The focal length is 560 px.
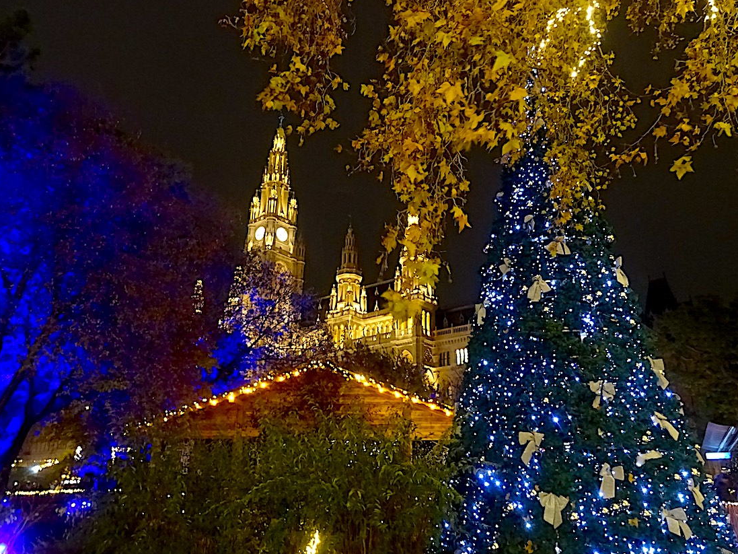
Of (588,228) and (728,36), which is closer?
(728,36)

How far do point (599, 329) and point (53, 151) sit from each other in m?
8.64

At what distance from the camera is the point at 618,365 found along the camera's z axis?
5316 mm

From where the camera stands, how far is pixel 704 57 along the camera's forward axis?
4.36m

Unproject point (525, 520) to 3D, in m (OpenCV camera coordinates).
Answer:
(1.37, 2.14, 4.95)

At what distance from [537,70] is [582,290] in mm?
2260

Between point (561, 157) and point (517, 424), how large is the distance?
8.52 feet

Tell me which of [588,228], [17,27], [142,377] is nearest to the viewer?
[588,228]

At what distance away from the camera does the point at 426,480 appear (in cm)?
439

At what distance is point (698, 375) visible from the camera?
77.6 ft

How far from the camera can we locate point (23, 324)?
30.3 feet

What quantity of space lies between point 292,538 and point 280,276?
51.3 feet

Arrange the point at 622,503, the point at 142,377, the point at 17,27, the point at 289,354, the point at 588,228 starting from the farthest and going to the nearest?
the point at 289,354
the point at 142,377
the point at 17,27
the point at 588,228
the point at 622,503

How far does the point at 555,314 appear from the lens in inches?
221

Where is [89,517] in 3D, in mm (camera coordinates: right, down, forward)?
(-3516, 3022, 7153)

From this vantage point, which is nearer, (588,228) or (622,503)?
(622,503)

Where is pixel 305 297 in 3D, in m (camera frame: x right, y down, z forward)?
(-2.30, 0.72, 20.19)

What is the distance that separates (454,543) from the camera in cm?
524

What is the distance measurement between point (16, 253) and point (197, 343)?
438cm

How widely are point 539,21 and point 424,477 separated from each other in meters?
3.80

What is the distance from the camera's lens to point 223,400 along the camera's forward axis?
33.5 feet

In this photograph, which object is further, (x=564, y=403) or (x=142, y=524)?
(x=564, y=403)

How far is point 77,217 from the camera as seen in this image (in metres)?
9.00
